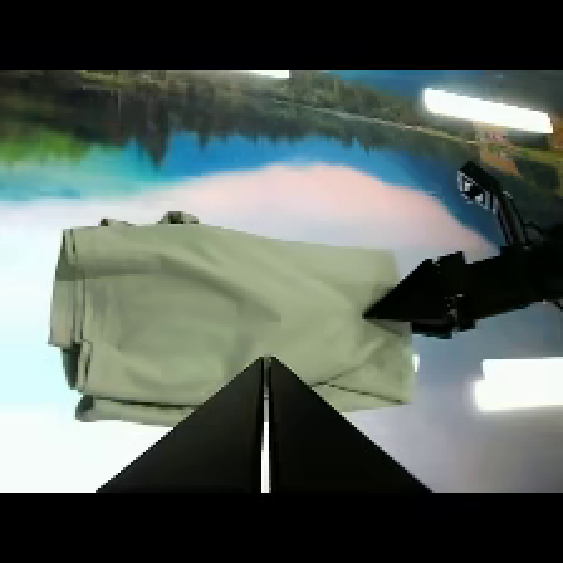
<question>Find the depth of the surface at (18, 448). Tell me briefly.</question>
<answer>Its depth is about 0.469m.</answer>
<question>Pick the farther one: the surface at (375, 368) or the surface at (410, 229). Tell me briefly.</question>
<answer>Farther: the surface at (410, 229)</answer>
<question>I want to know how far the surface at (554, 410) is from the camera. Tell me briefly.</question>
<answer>It's roughly 0.699m from the lens.</answer>
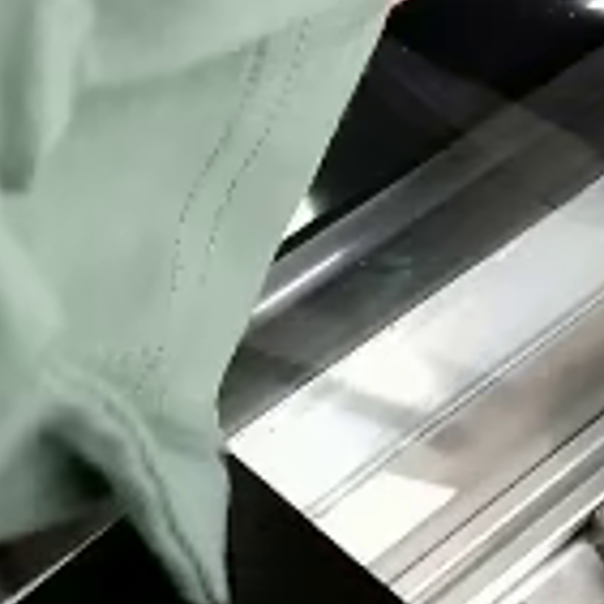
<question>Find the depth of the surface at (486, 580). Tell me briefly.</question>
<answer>Its depth is about 0.304m.</answer>
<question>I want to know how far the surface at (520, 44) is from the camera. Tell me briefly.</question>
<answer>It's roughly 0.231m from the lens.</answer>
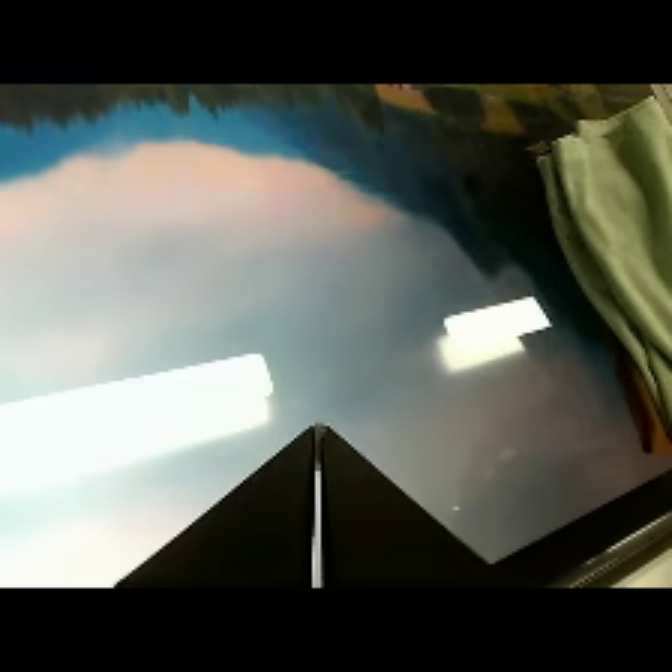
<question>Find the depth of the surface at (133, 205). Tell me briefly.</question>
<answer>Its depth is about 0.552m.</answer>
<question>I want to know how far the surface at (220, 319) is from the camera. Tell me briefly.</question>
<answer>It's roughly 0.553m from the lens.</answer>
